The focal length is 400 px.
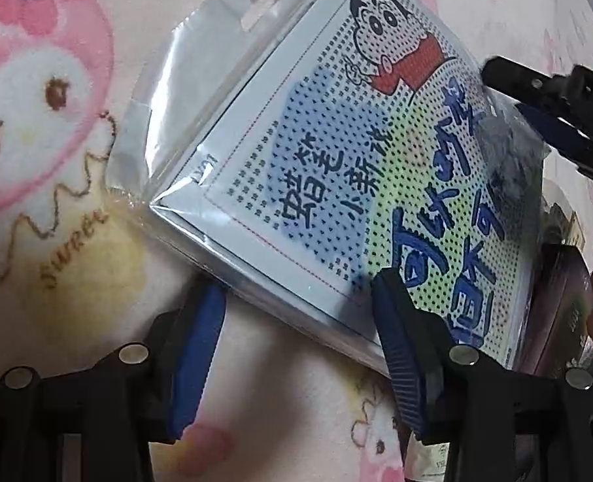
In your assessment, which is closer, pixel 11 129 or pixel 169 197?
pixel 11 129

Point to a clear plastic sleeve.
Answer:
(331,155)

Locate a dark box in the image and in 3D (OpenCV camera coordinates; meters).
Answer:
(560, 306), at (0.153, 0.044, 0.198)

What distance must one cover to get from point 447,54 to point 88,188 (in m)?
0.162

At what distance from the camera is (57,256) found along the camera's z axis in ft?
0.261

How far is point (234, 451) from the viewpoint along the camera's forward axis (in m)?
0.112

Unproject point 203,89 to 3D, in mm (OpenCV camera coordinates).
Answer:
(-25, -40, 100)

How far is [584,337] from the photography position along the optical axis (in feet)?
0.731

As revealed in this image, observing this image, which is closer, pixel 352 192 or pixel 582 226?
pixel 352 192

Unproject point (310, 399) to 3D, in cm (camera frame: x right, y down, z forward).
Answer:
(0.5, 5.6, 13.4)

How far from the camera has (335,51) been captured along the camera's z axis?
12.5 centimetres

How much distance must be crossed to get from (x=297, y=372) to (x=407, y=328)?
5.1 cm

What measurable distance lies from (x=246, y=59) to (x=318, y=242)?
0.187 feet

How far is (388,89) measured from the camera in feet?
0.448

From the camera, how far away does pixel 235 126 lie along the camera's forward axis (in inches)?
4.02

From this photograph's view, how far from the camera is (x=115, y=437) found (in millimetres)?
56

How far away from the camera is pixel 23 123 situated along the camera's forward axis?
0.069 m

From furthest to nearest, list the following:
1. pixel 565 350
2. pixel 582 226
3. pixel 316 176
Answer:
pixel 582 226 > pixel 565 350 > pixel 316 176
